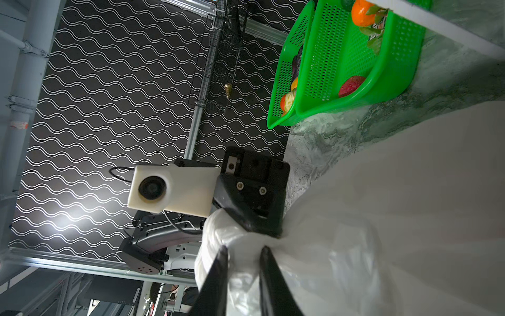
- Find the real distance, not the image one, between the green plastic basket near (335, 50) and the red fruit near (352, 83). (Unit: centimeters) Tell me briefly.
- It comes to 18.9 cm.
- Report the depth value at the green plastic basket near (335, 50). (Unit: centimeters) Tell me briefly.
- The green plastic basket near (335, 50) sits about 48.1 cm away.
